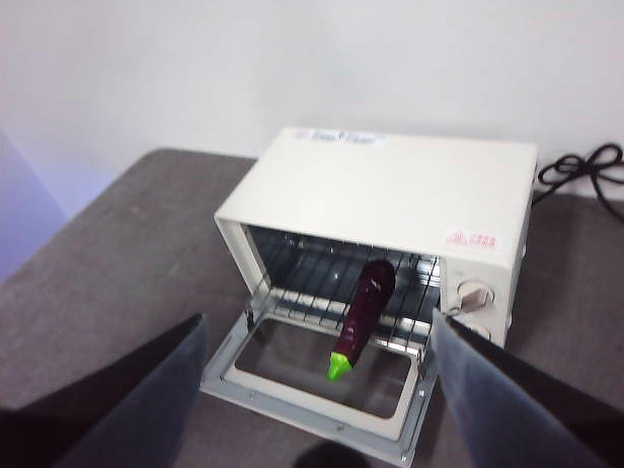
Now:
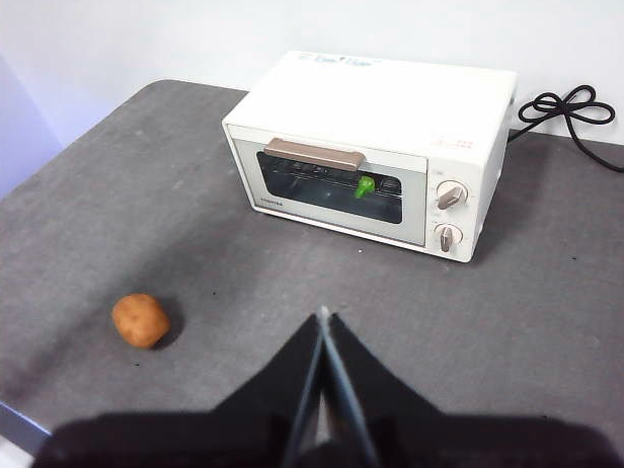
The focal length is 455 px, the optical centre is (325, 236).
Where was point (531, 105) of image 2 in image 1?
[552, 168]
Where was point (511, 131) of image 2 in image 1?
[532, 198]
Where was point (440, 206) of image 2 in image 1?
[463, 309]
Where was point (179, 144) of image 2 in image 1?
[177, 221]
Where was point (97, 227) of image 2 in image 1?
[89, 323]
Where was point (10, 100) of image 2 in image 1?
[10, 172]
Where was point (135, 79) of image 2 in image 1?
[132, 149]
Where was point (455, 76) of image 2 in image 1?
[467, 153]
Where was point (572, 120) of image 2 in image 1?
[599, 180]
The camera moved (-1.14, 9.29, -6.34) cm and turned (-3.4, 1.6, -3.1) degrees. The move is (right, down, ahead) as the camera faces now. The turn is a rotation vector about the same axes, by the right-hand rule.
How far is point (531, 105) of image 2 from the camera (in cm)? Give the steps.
In image 1: (552, 168)
Lens distortion: small
With the camera's turn undone = (552, 168) rotated by (3.4, -1.6, 3.1) degrees = (543, 153)
Parallax in y = 153 - 105 = 48 px
Pixels from centre = 153 - 236 = -83 px
Depth = (focal length * move down - pixels from centre * move ahead) / parallax = (455 * 9.29 - (-83) * (-6.34)) / 48 = (4226.95 - 526.22) / 48 = 3700.73 / 48 = 77.1 cm
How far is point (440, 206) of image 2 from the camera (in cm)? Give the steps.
In image 1: (463, 309)
Lens distortion: small
With the camera's turn undone = (463, 309) rotated by (3.4, -1.6, 3.1) degrees = (445, 288)
Parallax in y = 288 - 206 = 82 px
Pixels from centre = 288 - 236 = 52 px
Depth = (focal length * move down - pixels from centre * move ahead) / parallax = (455 * 9.29 - 52 * (-6.34)) / 82 = (4226.95 - (-329.68)) / 82 = 4556.63 / 82 = 55.6 cm
